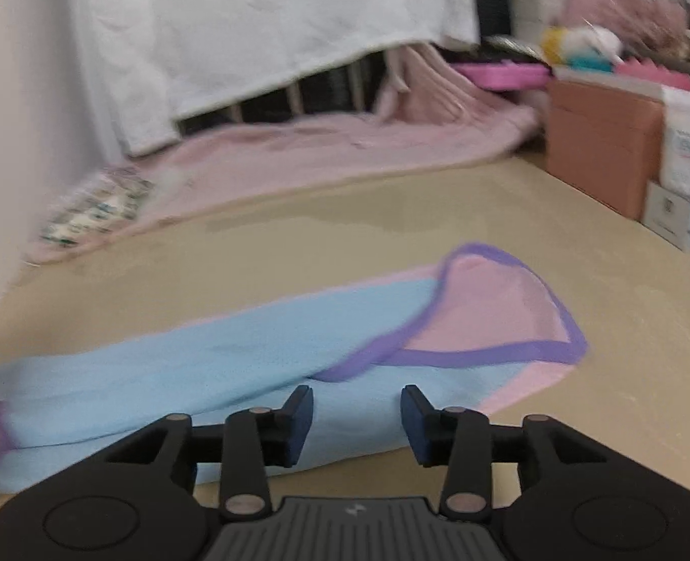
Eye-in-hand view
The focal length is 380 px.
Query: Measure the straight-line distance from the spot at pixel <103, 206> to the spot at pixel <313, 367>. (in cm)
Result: Around 45.0 centimeters, point to point.
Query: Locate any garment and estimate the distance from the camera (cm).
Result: <197, 365>, 19.1 centimeters
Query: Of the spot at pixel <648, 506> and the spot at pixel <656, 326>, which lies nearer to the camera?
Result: Should be the spot at pixel <648, 506>.
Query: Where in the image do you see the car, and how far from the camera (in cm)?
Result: I don't see the car anywhere in the frame.
